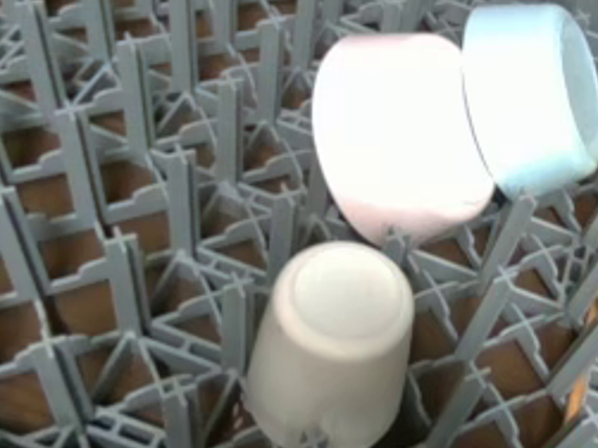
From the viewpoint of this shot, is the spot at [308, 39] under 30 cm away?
No.
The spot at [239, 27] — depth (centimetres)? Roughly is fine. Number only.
55
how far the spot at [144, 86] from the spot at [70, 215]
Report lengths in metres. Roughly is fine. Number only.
0.08
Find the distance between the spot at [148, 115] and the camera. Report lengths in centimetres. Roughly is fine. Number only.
45
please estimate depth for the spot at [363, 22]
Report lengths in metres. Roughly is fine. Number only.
0.56
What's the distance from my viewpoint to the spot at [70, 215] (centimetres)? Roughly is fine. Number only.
44
